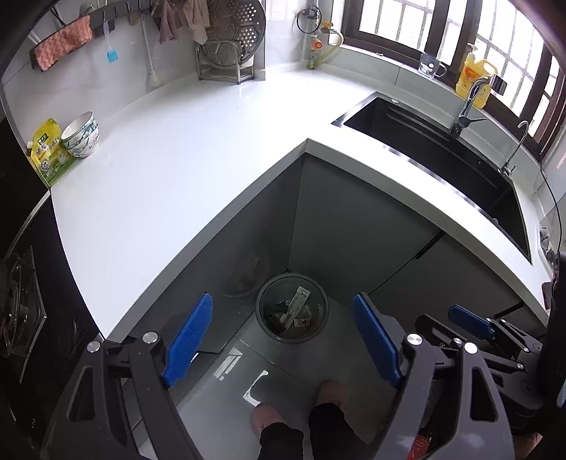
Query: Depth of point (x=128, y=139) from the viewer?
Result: 40.4 cm
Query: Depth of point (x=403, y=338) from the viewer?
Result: 7.2 cm
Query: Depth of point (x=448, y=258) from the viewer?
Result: 38.9 cm
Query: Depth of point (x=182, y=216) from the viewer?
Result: 28.5 cm
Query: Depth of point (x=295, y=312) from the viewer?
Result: 86.7 cm
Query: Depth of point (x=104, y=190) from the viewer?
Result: 31.0 cm
